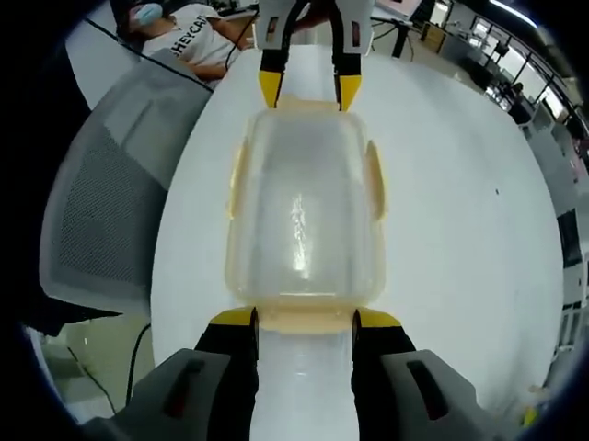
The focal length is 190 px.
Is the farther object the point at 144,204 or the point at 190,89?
the point at 190,89

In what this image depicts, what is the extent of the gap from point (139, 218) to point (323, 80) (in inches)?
16.36

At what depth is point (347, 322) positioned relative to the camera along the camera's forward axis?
11.0 centimetres

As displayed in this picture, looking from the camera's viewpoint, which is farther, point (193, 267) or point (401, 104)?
point (401, 104)

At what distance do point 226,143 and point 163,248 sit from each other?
0.583ft

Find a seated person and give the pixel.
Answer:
(189, 37)

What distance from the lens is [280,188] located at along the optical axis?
0.668 ft

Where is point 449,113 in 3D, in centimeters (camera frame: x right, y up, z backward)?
(34.7, 26.1, -30.4)

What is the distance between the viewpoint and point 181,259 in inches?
8.15

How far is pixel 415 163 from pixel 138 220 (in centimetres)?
42.1

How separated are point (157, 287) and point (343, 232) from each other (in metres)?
0.241

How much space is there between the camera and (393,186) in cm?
23.4

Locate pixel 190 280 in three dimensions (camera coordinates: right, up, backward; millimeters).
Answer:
(-134, -68, -199)

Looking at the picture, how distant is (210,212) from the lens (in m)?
0.226

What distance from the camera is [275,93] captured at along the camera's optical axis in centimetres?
14.9

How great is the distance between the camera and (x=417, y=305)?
0.608 ft

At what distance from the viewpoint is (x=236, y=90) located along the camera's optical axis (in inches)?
12.36

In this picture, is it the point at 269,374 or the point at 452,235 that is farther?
the point at 452,235
